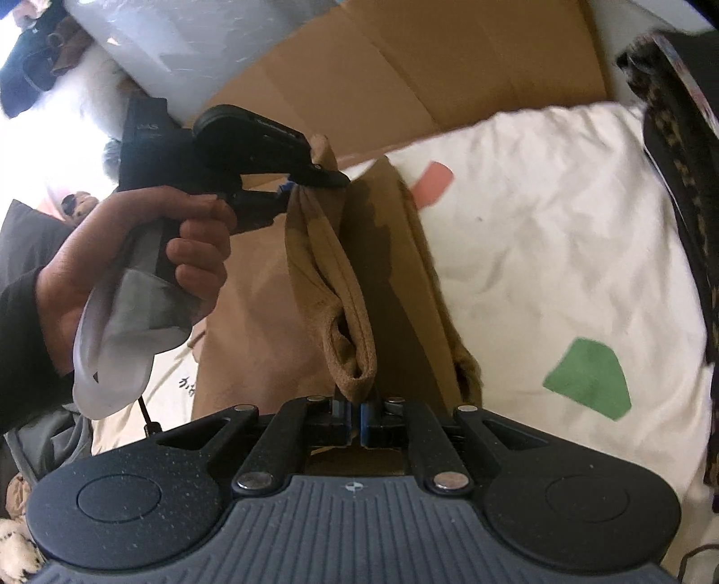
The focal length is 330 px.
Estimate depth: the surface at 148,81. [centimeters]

Maybe 50.1 cm.

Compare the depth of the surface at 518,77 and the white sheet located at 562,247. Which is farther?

The surface at 518,77.

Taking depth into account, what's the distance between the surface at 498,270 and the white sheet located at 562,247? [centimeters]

Close to 5.1 cm.

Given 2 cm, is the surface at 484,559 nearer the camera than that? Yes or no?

no

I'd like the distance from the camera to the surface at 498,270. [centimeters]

Approximately 22.5 cm.

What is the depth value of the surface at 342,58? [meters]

Depth: 0.342 m.

